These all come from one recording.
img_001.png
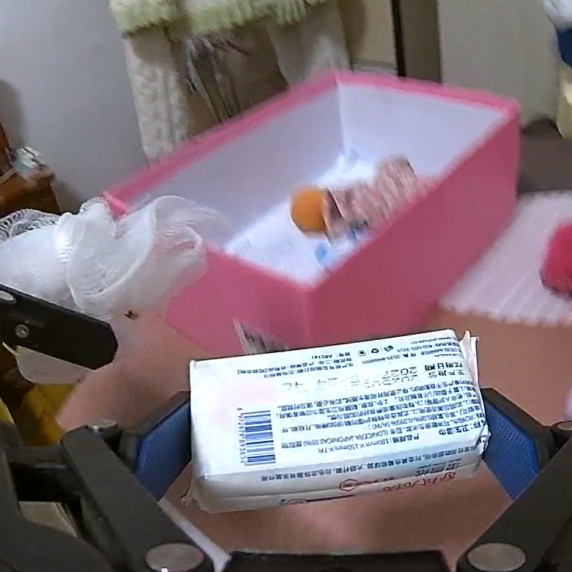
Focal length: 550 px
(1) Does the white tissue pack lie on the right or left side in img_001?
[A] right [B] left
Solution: A
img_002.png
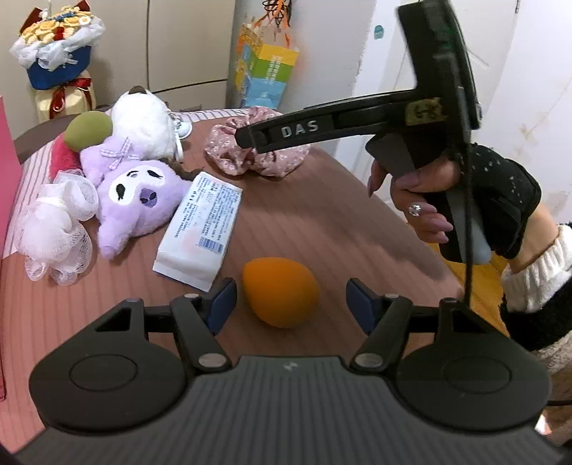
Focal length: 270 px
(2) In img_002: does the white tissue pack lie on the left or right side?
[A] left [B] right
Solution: A
